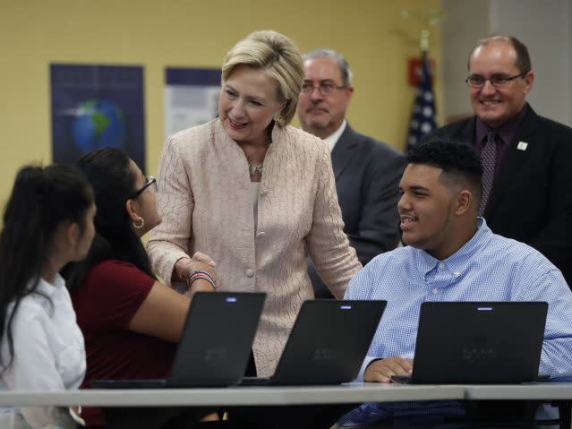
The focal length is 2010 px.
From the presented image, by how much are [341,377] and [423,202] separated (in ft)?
4.96

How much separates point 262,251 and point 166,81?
6803 mm

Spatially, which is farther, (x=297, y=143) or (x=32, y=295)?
(x=297, y=143)

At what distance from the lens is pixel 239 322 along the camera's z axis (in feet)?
12.8

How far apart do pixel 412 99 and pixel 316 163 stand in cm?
742

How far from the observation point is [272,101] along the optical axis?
18.7ft

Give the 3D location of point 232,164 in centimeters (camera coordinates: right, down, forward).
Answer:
(-15, -14, 578)

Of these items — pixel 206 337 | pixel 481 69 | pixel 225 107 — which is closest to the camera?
pixel 206 337

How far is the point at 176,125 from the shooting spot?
12502 millimetres

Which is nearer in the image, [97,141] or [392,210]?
[392,210]

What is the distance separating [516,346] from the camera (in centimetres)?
438

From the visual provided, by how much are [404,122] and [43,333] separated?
31.2 ft

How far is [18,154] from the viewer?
12.0 metres

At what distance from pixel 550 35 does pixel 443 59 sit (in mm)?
1283

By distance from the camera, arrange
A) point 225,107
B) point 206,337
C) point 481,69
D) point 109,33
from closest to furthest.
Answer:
point 206,337 → point 225,107 → point 481,69 → point 109,33

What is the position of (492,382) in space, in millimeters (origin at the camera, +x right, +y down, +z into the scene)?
(455, 371, 4430)

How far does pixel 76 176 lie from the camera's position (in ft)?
13.9

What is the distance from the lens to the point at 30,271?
4.09 meters

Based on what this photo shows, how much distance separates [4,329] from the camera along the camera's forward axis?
12.8 ft

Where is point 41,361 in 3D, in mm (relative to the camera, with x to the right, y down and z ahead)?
(-473, 284, 3891)

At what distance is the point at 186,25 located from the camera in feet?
41.0

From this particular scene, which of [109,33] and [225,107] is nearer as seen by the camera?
[225,107]

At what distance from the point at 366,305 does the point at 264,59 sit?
1575mm
